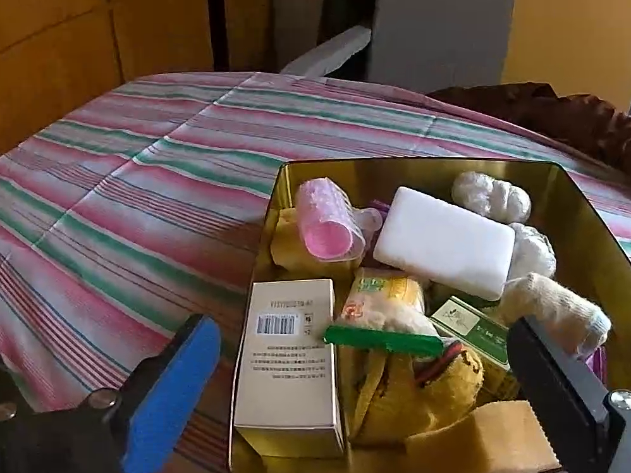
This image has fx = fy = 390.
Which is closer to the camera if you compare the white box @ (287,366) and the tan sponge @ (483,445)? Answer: The tan sponge is nearer.
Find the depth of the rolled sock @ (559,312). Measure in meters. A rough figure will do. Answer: Somewhere near 0.21 meters.
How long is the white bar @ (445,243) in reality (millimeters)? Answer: around 96 millimeters
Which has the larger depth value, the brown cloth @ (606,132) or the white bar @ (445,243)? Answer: Farther: the brown cloth
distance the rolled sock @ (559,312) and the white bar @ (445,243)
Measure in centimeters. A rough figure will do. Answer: About 9 centimeters apart.
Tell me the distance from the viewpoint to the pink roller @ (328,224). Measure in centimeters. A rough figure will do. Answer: 25 centimeters.
